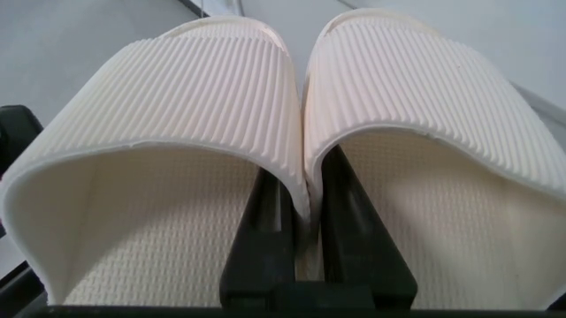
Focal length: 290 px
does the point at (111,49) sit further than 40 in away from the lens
yep
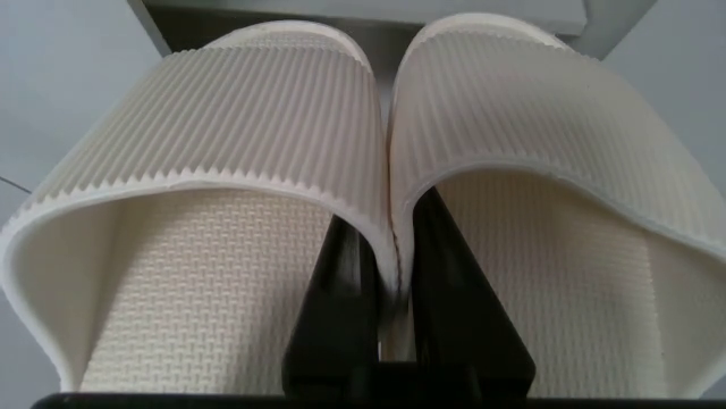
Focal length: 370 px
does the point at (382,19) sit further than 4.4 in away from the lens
yep
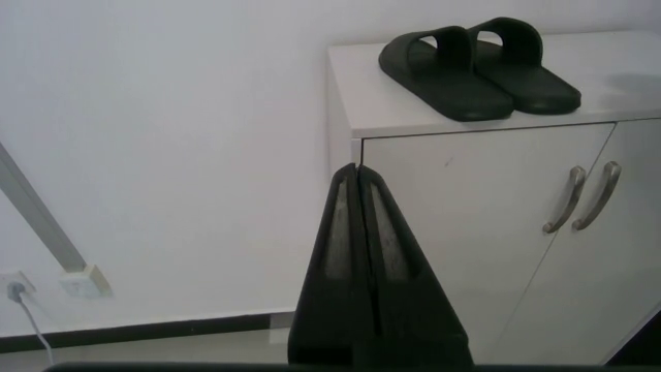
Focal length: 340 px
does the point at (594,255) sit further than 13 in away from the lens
yep
